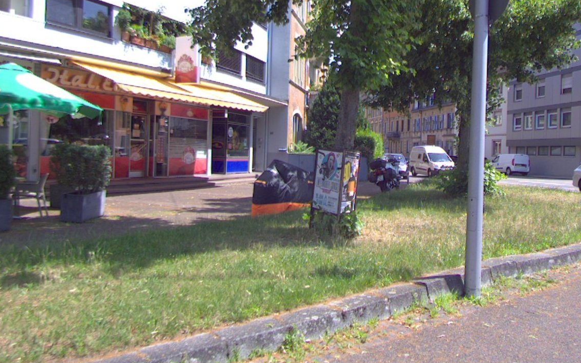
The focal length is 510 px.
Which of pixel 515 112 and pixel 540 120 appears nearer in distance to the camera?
pixel 540 120

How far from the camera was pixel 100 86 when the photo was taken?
15741 mm

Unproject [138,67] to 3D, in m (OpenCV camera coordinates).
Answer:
(-4.51, -3.28, 15.54)

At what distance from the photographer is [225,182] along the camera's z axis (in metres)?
19.8

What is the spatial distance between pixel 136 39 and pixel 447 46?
1012cm

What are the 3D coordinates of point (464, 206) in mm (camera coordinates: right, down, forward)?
(3653, 511, 10483)

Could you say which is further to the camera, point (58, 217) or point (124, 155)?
point (124, 155)

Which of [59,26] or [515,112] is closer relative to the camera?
[59,26]

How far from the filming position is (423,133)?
71135 mm

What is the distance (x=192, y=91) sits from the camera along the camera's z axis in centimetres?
1620

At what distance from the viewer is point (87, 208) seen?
975cm

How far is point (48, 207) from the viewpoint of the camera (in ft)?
38.0

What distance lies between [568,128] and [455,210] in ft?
120

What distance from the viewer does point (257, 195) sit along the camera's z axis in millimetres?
10531

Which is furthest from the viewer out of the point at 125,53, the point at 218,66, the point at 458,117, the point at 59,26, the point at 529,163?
the point at 529,163

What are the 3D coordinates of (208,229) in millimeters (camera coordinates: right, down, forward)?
(-1163, 664, 7569)

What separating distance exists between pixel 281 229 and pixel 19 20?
10.4 metres

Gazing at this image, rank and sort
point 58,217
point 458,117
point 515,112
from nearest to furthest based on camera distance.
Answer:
point 58,217
point 458,117
point 515,112

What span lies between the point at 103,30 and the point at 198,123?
539 cm

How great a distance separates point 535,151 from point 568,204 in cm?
3836

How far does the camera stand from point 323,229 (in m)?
7.13

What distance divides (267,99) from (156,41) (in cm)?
681

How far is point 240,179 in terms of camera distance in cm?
2092
